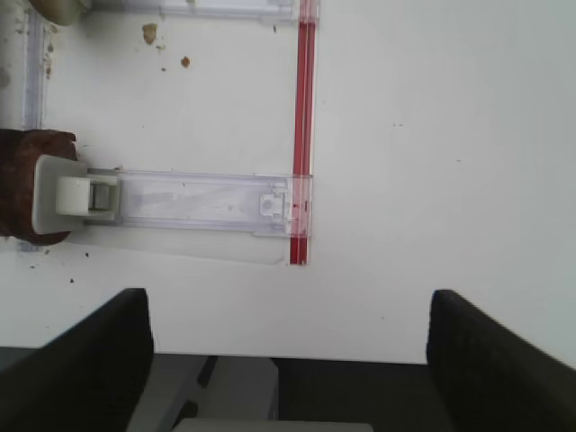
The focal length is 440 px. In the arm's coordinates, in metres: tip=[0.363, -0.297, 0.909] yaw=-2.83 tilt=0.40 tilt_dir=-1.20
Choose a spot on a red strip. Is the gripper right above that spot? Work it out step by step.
Red strip: pixel (307, 31)
Going straight down, the gripper lands at: (293, 260)
Offset right in the image: about 0.007 m
Offset up in the image: about 0.140 m
Image right, in the arm's axes = (cos(yaw), sin(yaw)) = (cos(-2.83), sin(-2.83)) = (-0.952, -0.307)
Image up, in the arm's axes = (-sin(yaw), cos(yaw)) = (0.307, -0.952)
Move = offset right * image right + offset up * image up = 0.007 * (-0.952, -0.307) + 0.140 * (0.307, -0.952) = (0.036, -0.135) m
Goal = tip + move = (0.363, -0.297) + (0.036, -0.135) = (0.399, -0.432) m
Distance to move = sqrt(0.036^2 + (-0.135)^2) = 0.140 m
Lined up (within 0.02 m)? 0.140 >= 0.02, so no
